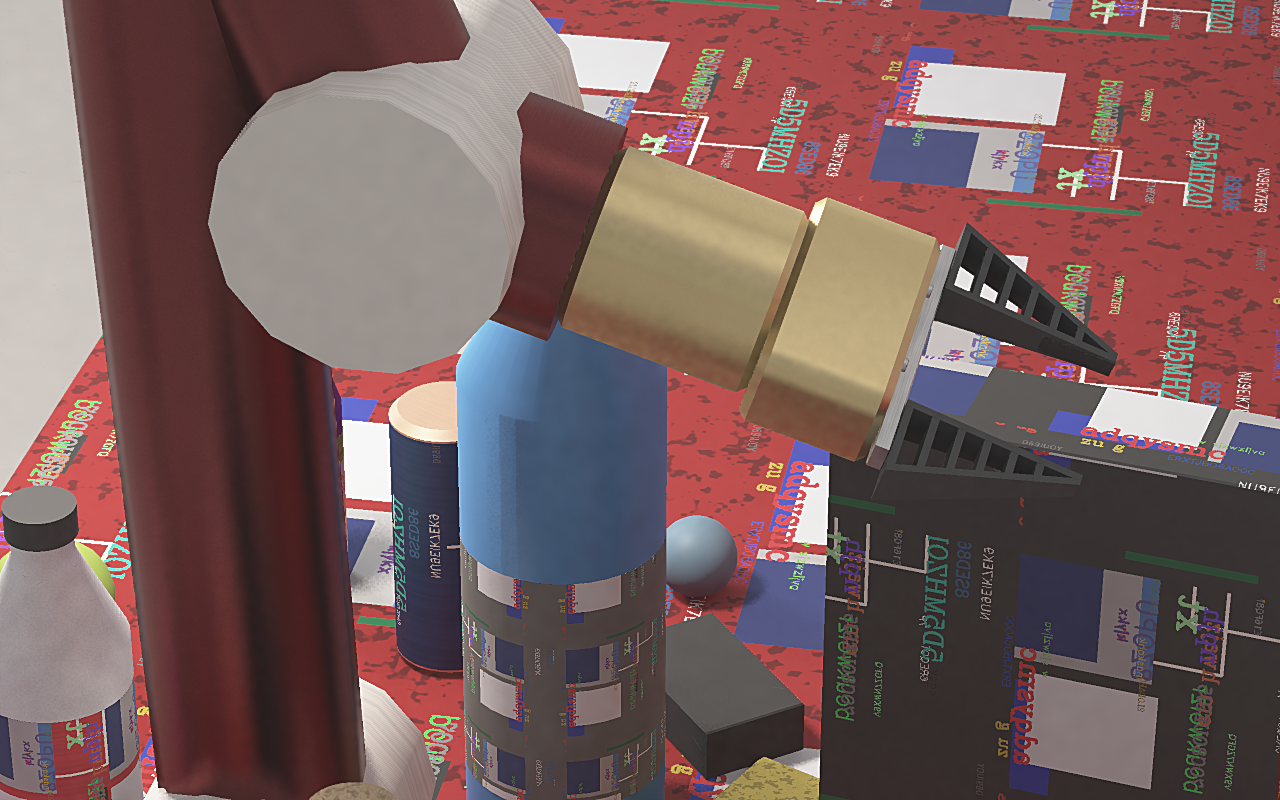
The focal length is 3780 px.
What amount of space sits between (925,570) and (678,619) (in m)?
0.391

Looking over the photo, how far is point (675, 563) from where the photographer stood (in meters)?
1.827

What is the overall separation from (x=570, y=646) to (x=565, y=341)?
138 mm

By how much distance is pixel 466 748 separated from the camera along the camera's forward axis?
5.428 feet

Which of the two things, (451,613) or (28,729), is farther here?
(451,613)

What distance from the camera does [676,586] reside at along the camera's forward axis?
6.017 feet

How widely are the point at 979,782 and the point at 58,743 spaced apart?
37.4 cm

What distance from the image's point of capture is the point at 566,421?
153.2 centimetres

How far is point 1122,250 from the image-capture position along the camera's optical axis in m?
2.168

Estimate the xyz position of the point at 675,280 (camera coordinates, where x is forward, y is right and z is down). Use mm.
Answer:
(1297, 12, -41)

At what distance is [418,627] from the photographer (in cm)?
177.6

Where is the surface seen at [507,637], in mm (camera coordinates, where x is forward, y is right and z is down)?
(1592, -56, 100)

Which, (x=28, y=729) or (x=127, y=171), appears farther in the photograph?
(x=28, y=729)

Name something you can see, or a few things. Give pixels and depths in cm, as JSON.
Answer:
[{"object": "box", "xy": [725, 701], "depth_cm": 172.4}]

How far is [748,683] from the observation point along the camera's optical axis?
68.37 inches

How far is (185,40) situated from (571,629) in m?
0.389

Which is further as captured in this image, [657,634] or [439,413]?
[439,413]

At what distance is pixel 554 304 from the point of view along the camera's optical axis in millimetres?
1302
